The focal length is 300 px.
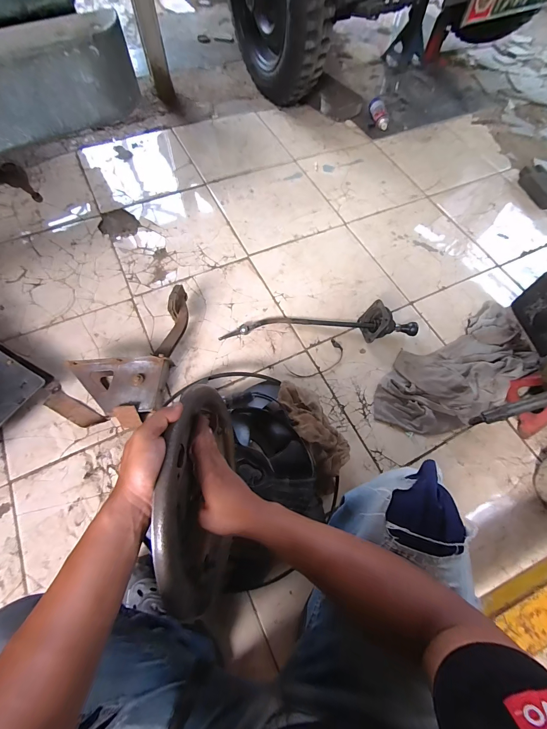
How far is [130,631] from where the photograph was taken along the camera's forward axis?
0.337m

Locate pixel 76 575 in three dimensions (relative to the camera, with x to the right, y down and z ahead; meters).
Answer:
(-0.173, 0.185, 0.266)

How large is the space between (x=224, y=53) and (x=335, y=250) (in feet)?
4.117

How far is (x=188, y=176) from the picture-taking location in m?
1.143

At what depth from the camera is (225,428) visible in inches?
21.21

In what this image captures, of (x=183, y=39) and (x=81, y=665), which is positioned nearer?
(x=81, y=665)

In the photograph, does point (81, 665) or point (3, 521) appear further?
point (3, 521)

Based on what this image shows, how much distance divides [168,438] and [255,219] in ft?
3.141

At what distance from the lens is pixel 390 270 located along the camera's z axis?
40.47 inches

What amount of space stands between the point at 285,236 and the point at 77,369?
2.532 feet

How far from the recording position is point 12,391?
2.338ft

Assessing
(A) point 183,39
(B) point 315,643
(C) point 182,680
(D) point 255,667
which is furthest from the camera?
(A) point 183,39

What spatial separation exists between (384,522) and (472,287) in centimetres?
93.3

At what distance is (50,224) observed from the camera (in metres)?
1.007

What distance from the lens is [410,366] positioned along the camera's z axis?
34.18 inches

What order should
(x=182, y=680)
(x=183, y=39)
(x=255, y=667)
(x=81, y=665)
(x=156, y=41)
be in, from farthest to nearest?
(x=183, y=39), (x=156, y=41), (x=255, y=667), (x=182, y=680), (x=81, y=665)

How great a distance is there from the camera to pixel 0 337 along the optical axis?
2.710ft

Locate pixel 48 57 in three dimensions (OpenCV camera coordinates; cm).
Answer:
(-29.6, -40.4, 39.8)

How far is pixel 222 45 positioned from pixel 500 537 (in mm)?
2250

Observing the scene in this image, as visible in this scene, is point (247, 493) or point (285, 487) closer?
point (247, 493)

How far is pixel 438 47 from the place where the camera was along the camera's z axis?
1.480 metres

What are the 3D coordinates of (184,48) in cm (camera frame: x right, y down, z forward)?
(-43.0, -152.4, 145.7)

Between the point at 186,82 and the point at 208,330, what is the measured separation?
1.251 meters
